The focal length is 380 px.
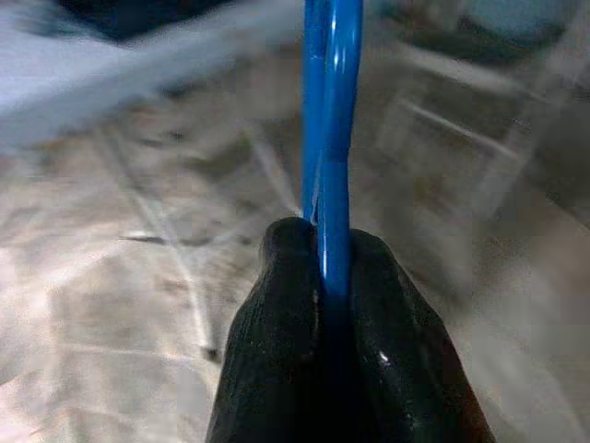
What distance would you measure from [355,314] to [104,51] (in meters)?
0.475

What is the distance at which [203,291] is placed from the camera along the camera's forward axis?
1.027 meters

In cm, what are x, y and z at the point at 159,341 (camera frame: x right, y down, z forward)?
(-35.6, 31.3, 95.0)

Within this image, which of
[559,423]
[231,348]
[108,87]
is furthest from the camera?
[559,423]

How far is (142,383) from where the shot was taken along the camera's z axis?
88.6cm

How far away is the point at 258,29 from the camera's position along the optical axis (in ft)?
1.466

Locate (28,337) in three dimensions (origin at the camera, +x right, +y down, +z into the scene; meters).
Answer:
(-0.746, 0.327, 1.027)

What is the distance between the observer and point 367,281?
6.7 cm

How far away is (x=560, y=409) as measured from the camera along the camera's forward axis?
79.2 cm

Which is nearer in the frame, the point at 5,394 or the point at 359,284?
the point at 359,284

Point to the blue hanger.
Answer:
(331, 139)

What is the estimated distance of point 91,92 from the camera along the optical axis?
0.390 metres

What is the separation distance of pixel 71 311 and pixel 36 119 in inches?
34.19

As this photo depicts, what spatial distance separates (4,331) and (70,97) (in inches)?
39.31

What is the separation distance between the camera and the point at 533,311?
89.1cm

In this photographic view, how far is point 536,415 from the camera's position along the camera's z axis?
2.585ft

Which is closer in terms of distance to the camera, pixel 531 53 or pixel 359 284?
pixel 359 284

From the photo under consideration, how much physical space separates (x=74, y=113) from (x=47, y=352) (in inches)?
34.22
